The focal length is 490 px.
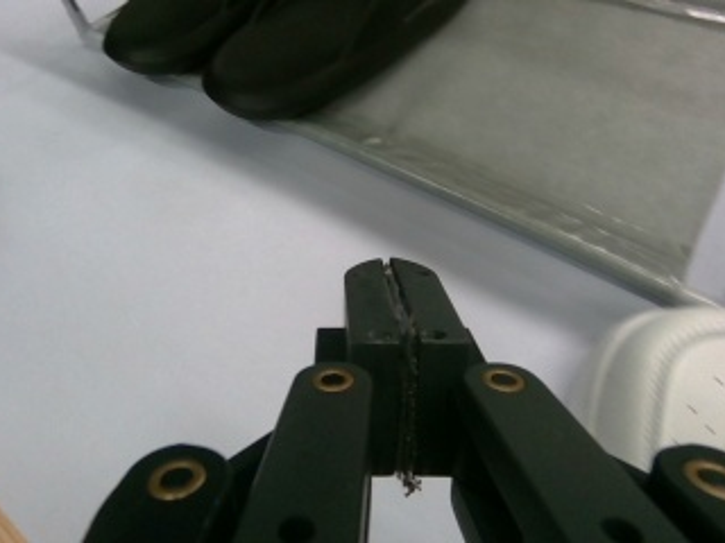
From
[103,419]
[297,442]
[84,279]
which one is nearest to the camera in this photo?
[297,442]

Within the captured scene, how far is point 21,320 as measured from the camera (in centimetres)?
26.0

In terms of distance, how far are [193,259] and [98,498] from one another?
0.412ft

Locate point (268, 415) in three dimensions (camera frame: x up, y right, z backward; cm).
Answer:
(-6.6, -4.3, -22.4)

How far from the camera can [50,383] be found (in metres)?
0.24

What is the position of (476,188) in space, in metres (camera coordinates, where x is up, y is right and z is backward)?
(0.047, 0.064, -0.279)

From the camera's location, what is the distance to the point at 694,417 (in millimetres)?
157

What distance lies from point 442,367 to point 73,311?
0.816 feet

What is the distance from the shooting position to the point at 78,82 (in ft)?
1.20

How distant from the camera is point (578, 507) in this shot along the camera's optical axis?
0.05 metres

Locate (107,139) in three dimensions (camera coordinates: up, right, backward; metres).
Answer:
(0.091, -0.175, -0.330)

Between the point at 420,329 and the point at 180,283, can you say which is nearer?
the point at 420,329

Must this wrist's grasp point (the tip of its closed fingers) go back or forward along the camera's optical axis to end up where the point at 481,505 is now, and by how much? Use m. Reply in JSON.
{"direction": "back", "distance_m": 0.043}

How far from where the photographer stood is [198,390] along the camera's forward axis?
0.23 m

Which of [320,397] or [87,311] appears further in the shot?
[87,311]

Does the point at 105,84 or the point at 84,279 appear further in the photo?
the point at 105,84

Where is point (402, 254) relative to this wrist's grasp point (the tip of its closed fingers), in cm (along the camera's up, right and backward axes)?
(1.6, 1.7, -15.2)

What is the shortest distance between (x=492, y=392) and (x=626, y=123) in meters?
0.29

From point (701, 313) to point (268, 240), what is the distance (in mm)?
201

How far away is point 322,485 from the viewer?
53mm

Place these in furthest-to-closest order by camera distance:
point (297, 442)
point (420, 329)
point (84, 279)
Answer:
point (84, 279)
point (420, 329)
point (297, 442)

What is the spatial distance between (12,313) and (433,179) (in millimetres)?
247

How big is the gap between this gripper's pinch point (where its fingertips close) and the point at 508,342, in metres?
0.14

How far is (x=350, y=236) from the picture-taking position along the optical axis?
27.3cm

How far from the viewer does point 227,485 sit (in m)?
0.05

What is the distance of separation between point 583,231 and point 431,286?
0.19 m

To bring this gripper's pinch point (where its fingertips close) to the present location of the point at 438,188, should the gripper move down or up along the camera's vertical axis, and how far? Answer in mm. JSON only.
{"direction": "up", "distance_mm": 53}
